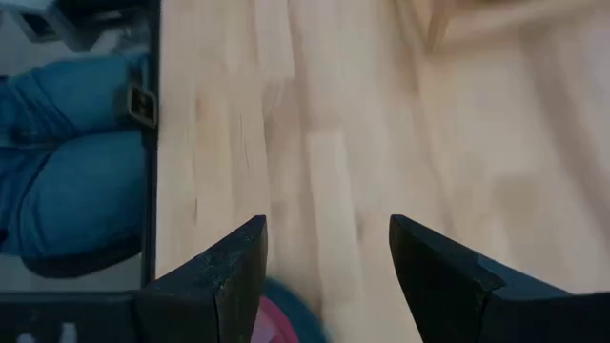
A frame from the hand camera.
Q1. Quick one: point (68, 218) or point (583, 70), which is farther out from the camera?
A1. point (68, 218)

Q2. How far back from point (553, 79) is point (259, 50) along the optical axis (inches)?
A2. 3.6 in

Q3. How far does point (68, 218) sit from point (181, 218) (inches)?
A3. 11.0 in

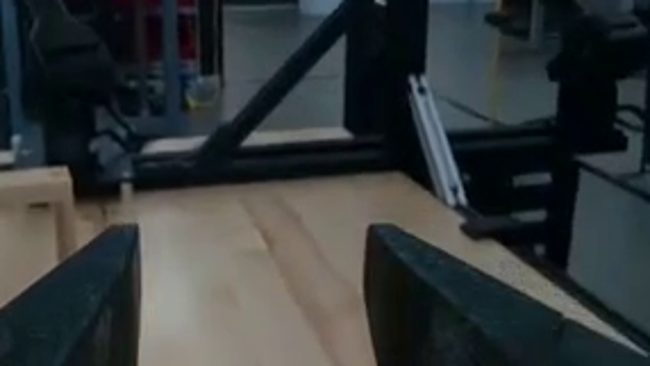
Q4. Quick one: point (598, 244) or point (167, 305), which is farther out from the camera?
A4. point (598, 244)

Q5. How far back from point (264, 317) is point (389, 189) along the optical axis (inches)?
A5. 10.5 in

Q6. How far does point (389, 189) sit from point (646, 237) (inches)?
A6. 98.0 in

